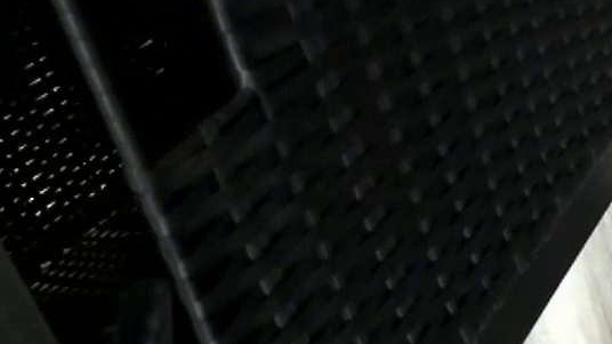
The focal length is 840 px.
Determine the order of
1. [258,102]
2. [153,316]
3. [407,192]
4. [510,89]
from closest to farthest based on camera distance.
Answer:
[153,316] < [258,102] < [407,192] < [510,89]

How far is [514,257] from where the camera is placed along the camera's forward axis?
0.32 m

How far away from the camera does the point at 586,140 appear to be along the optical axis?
37.2 cm

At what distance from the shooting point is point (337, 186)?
239 mm

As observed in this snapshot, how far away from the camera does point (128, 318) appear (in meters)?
0.13

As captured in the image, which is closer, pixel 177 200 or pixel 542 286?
pixel 177 200

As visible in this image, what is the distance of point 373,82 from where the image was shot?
0.836ft

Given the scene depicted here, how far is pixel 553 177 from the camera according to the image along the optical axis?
1.141 feet

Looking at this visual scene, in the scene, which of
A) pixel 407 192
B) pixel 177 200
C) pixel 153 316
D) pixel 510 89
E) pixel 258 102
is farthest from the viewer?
pixel 510 89

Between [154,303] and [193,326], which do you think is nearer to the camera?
[154,303]

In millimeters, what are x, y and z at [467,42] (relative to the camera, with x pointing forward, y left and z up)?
(298, -55, 44)

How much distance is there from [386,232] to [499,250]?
74 millimetres

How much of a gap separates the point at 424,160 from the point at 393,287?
0.146ft

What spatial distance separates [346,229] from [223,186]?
5.1cm

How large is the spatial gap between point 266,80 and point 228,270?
50mm

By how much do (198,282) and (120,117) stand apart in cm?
4.4

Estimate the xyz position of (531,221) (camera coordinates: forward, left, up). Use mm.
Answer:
(333, -87, -20)

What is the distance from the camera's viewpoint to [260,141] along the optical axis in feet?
0.70

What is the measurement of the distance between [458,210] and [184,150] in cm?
12.8

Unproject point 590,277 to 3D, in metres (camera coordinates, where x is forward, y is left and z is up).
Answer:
(1.590, -0.525, -0.197)

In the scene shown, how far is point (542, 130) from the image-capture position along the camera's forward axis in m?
0.34

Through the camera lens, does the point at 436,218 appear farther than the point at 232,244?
Yes

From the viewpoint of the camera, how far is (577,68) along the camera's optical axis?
0.36 m
